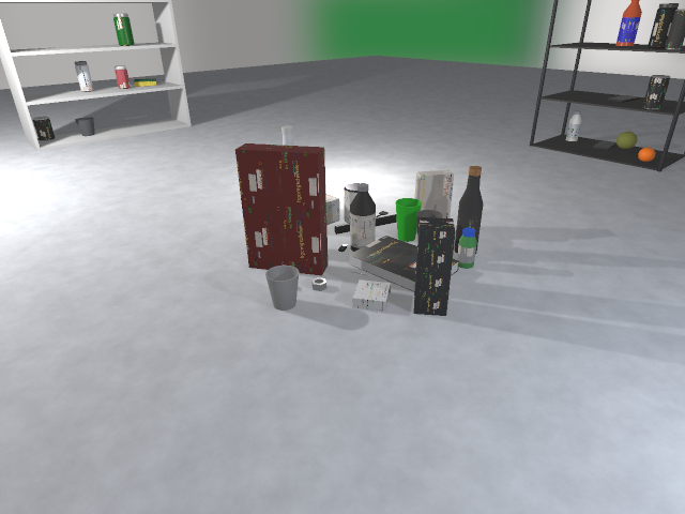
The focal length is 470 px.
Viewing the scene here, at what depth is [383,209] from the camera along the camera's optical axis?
155.2cm

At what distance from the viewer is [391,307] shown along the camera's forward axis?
1038mm

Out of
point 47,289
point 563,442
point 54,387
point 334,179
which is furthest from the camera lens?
point 334,179

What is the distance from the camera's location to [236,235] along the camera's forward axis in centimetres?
138.8

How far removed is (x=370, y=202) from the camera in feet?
4.01

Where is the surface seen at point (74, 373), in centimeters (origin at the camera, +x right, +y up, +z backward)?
(-48.9, -21.2, -86.2)

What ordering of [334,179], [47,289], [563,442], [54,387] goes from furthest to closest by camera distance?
[334,179], [47,289], [54,387], [563,442]

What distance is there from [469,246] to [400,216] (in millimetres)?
221

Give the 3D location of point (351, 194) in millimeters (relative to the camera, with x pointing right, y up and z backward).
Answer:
(27, 185, -1397)

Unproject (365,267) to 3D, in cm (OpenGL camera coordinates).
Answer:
(5.7, -2.5, -118.1)

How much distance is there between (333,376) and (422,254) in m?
0.30

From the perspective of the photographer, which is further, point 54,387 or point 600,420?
point 54,387

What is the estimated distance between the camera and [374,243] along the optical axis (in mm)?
1260

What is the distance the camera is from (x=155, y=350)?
91.6 centimetres

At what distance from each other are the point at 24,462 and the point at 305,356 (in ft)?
1.51

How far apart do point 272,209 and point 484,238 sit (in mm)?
618

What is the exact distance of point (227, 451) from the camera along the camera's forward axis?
0.70 metres

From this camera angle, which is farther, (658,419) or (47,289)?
(47,289)

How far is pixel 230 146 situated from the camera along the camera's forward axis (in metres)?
2.31

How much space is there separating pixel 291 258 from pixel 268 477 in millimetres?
587

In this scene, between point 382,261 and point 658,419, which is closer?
point 658,419

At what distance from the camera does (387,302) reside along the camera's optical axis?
105.7cm

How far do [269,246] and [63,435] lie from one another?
1.913 ft
